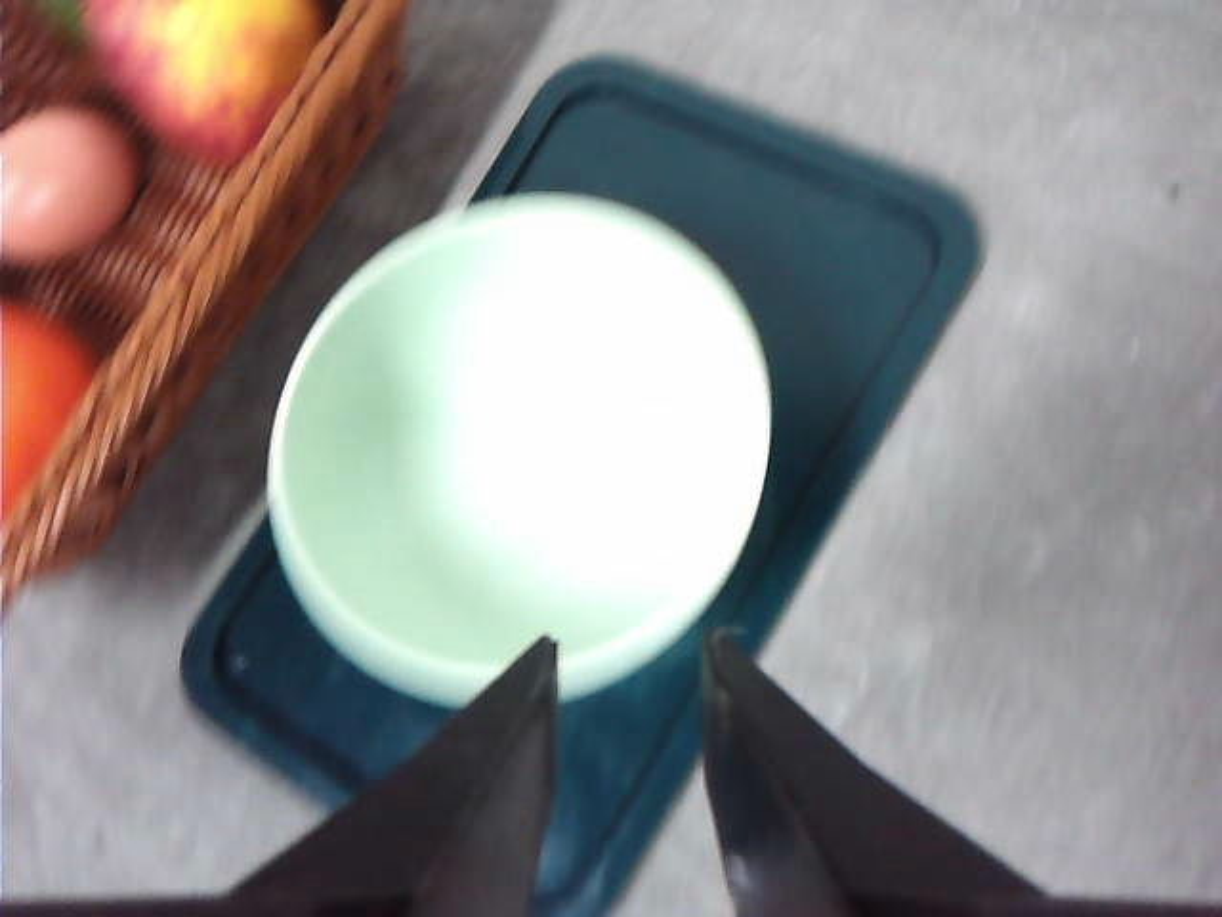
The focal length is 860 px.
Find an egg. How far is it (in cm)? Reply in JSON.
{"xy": [69, 161], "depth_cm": 29.3}
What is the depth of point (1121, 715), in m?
0.239
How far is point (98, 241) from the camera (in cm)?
31.8
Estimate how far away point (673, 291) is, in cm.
22.7
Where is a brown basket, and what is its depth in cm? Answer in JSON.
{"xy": [167, 291], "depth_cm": 24.9}
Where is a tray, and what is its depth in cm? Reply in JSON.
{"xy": [846, 253], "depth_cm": 27.8}
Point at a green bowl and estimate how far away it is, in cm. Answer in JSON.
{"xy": [524, 419], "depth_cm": 27.4}
